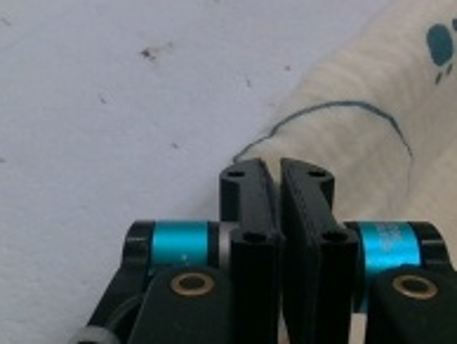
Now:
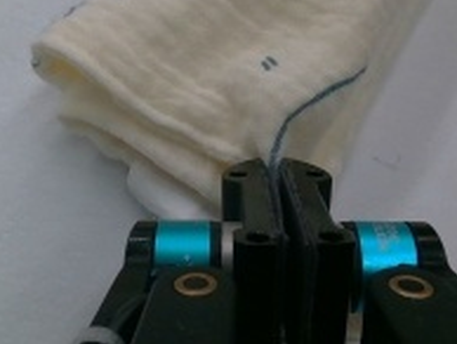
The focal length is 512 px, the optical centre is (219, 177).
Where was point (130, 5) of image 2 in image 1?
hidden
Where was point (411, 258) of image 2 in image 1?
on the gripper
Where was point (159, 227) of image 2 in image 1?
on the gripper
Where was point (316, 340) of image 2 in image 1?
on the gripper
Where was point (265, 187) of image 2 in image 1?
on the gripper
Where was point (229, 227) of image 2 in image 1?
on the gripper
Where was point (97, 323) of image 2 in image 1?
on the gripper
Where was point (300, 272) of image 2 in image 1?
on the gripper
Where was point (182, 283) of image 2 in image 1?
on the gripper
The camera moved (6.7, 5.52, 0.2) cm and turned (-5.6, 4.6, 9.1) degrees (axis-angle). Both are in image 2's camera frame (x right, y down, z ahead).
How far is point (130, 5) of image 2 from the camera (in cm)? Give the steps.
Same point in image 1: hidden, so can't triangulate
Depth by eye ≈ 10.1 cm
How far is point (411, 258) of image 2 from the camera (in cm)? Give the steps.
Same point in image 1: it moves with the camera, so can't triangulate
Depth by eye ≈ 7.8 cm
